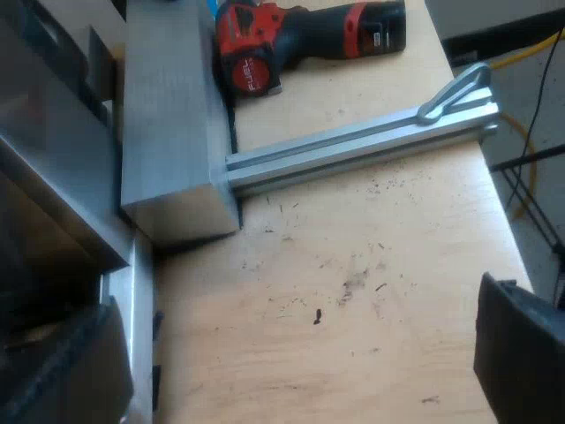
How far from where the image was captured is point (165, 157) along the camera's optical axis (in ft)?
1.481

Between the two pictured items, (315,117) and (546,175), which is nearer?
(315,117)

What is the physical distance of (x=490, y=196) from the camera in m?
0.454

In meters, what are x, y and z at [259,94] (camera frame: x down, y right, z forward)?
(-0.134, -0.032, 0.565)

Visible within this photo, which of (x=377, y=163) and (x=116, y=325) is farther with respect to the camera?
(x=377, y=163)

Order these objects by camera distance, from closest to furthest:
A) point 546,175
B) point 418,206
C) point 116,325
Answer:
point 116,325 < point 418,206 < point 546,175

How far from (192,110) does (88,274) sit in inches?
6.43

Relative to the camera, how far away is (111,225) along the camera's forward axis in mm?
425

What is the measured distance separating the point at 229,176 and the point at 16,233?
17.9cm

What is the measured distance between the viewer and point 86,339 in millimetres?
91

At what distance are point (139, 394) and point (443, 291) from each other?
0.790 ft

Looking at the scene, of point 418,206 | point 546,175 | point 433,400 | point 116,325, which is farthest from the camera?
point 546,175

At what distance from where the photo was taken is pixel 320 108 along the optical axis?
545 millimetres

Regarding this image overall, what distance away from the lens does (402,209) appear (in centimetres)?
46.7

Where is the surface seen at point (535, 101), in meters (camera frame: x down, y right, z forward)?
(-0.316, 0.642, 1.427)

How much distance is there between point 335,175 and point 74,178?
225 mm

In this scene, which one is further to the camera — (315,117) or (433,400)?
(315,117)

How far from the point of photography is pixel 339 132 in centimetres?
48.9

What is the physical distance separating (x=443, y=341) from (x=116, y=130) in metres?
0.332

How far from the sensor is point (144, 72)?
512 millimetres

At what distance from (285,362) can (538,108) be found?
124.4 cm

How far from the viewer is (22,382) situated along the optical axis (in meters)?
0.076

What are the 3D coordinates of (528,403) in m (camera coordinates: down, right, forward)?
(0.031, 0.040, 0.092)
